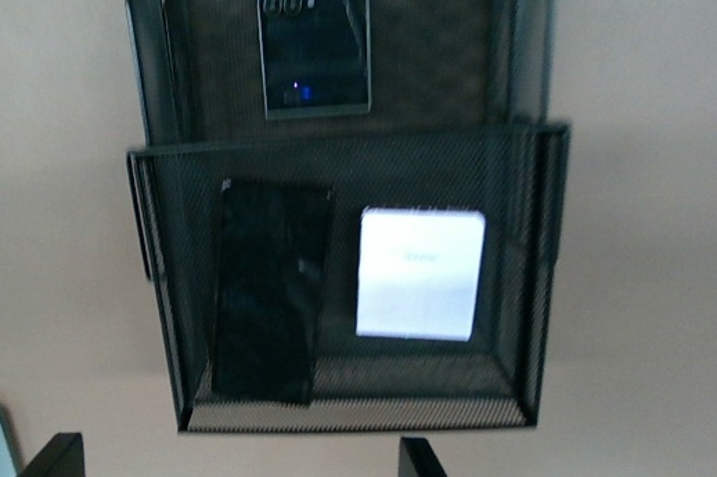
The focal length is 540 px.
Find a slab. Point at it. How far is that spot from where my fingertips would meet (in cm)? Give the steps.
Where the fingertips would meet: pixel (246, 450), depth ≈ 16.4 cm
Slab: pixel (269, 289), depth ≈ 35.5 cm
Ahead = object depth − fingertip depth = 35.5 − 16.4 = 19.1 cm
Right of the fingertips ≈ 0.3 cm
Down from the fingertips ≈ -3.7 cm
Total distance = √(ahead² + right² + down²) = √(19.1² + 0.3² + (-3.7)²) = 19.5 cm
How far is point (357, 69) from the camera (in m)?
0.356
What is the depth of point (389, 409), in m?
0.379
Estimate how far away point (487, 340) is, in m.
0.447
